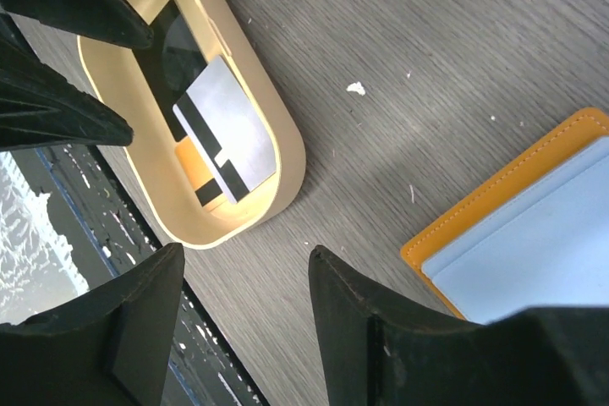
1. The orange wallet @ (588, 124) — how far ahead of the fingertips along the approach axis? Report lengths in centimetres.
4.0 centimetres
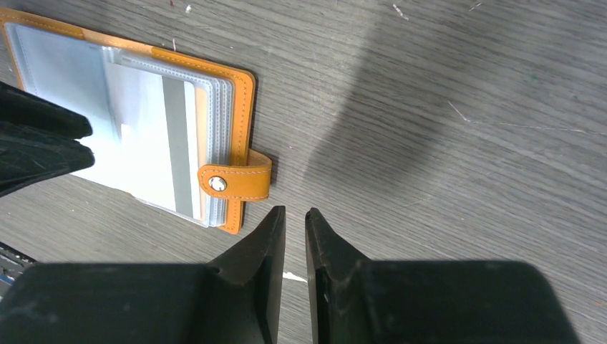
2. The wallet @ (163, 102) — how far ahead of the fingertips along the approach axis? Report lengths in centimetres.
4.9 centimetres
